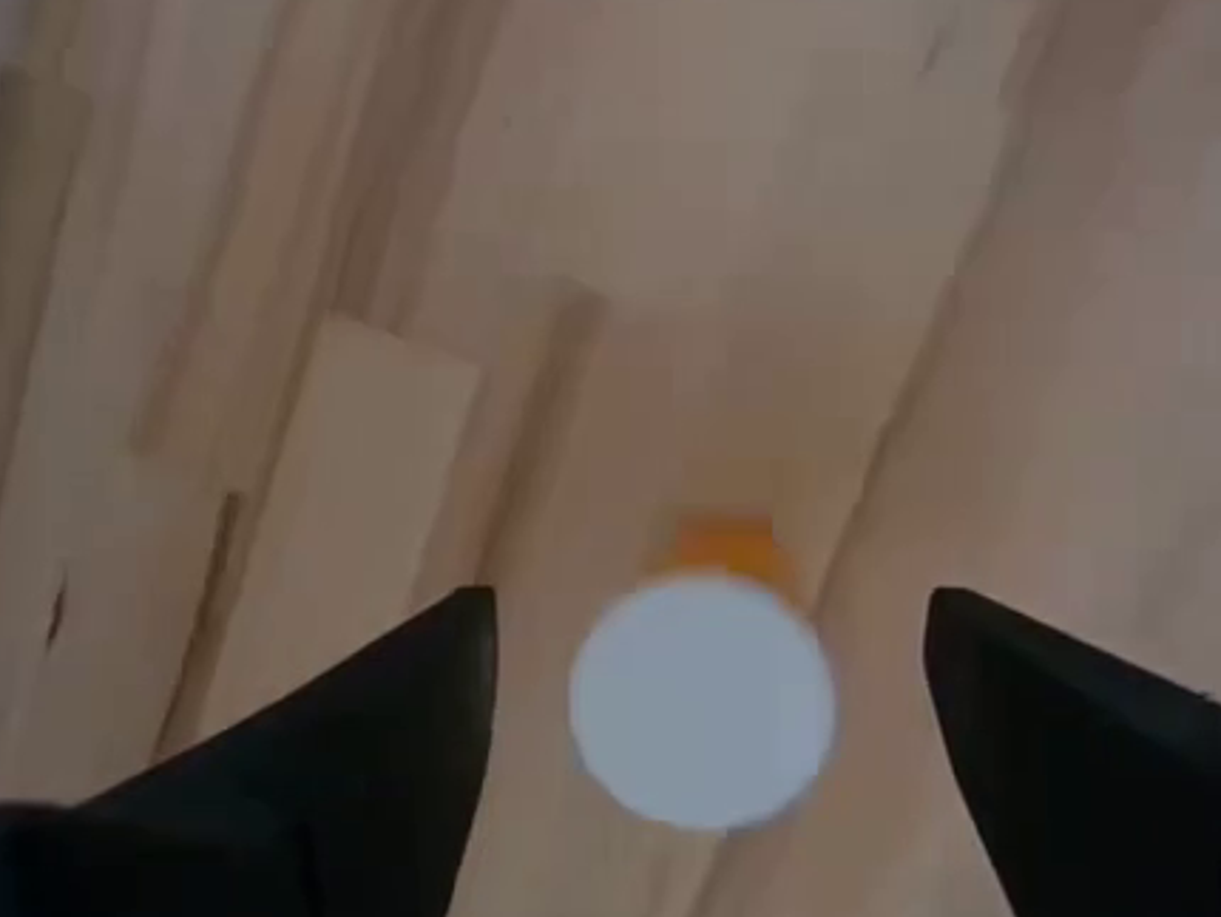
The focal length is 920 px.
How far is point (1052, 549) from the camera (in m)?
0.21
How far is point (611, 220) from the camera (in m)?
0.21
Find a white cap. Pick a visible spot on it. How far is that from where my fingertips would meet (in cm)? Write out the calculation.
Where the fingertips would meet: at (727, 637), depth ≈ 11.0 cm
White cap: at (702, 677), depth ≈ 15.4 cm
Forward = object depth - fingertip depth = 15.4 - 11.0 = 4.4 cm
Right of the fingertips ≈ 0.0 cm
Down from the fingertips ≈ 1.5 cm
Distance = √(forward² + right² + down²) = √(4.4² + 0.0² + 1.5²) = 4.6 cm
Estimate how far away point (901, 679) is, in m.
0.22
